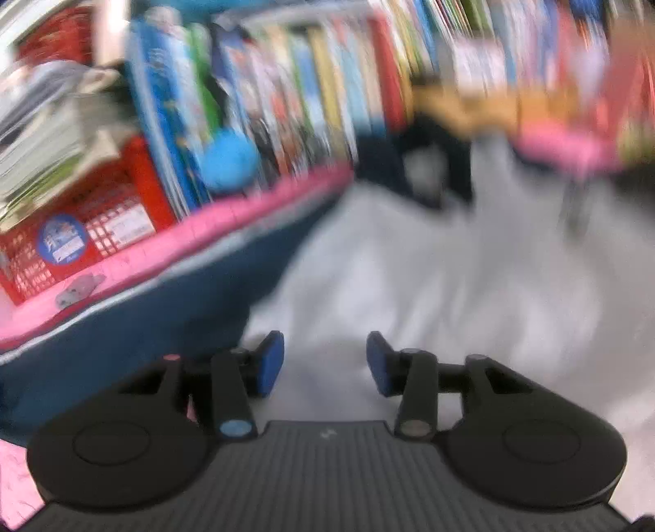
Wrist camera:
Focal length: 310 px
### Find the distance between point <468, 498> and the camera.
3.8 centimetres or so.

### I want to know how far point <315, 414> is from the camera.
14.1 centimetres, roughly.

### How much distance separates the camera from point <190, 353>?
It's about 18.3 centimetres away.

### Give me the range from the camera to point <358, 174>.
The depth is 32.3 centimetres.

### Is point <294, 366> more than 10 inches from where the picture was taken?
No.

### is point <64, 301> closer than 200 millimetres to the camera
No.

